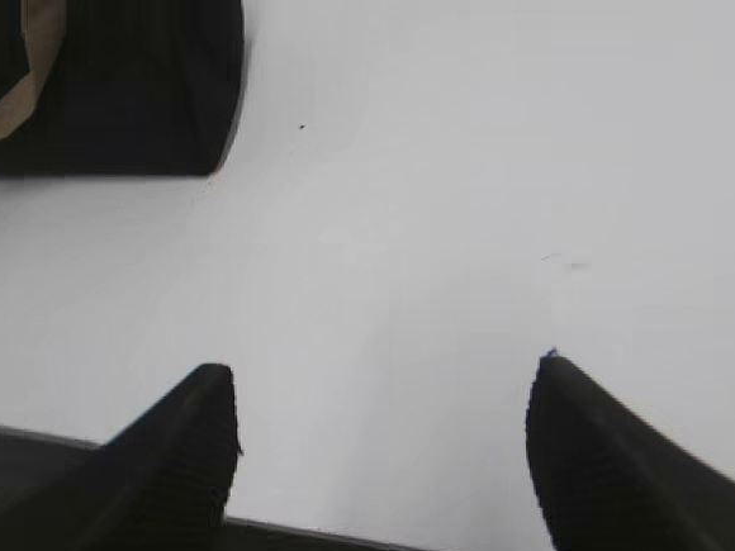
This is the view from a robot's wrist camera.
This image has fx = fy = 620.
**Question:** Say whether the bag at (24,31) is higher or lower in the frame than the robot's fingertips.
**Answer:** higher

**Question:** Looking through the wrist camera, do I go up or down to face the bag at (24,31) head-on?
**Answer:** up

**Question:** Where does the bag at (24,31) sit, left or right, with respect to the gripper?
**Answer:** left

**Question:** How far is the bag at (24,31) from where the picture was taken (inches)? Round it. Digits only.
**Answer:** 13

